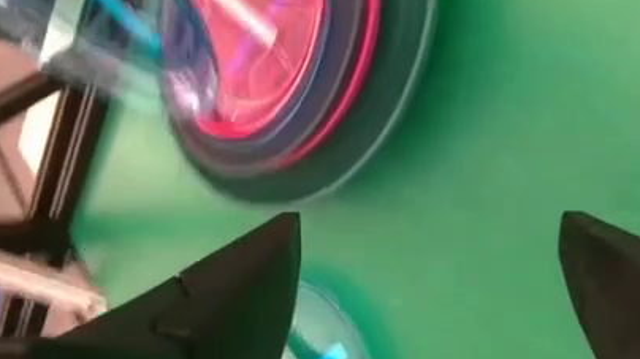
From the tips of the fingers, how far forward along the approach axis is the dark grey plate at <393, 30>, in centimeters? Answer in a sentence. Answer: To be level with the dark grey plate at <393, 30>, the gripper must still advance 18.2 cm.
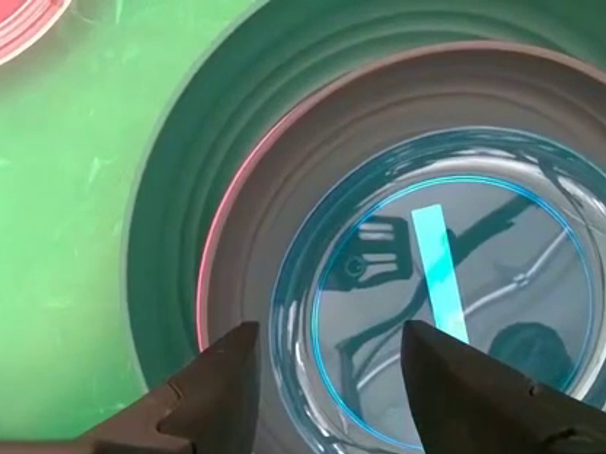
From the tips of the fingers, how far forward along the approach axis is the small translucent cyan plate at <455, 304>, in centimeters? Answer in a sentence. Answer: To be level with the small translucent cyan plate at <455, 304>, the gripper must still advance 7.0 cm.
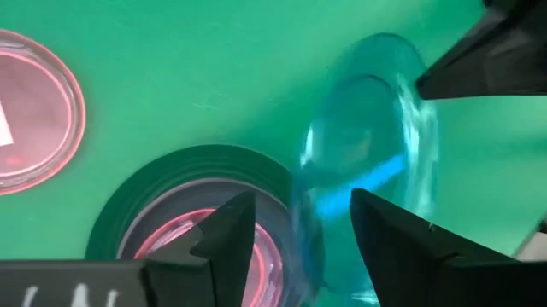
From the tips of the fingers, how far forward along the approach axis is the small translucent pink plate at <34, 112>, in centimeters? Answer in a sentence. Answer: To be level with the small translucent pink plate at <34, 112>, the gripper must still advance 17.1 cm.
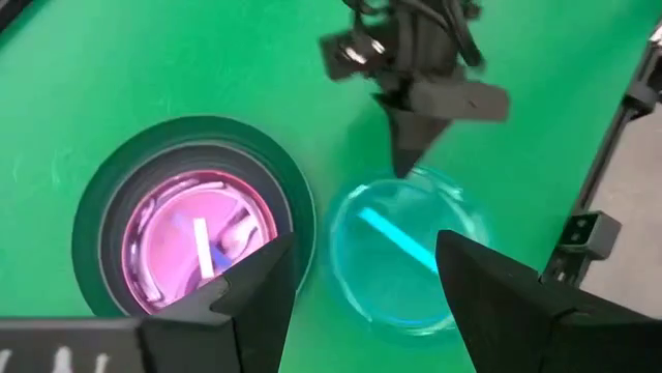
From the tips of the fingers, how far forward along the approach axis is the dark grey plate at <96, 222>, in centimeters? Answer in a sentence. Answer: To be level with the dark grey plate at <96, 222>, the gripper must still advance 21.2 cm.
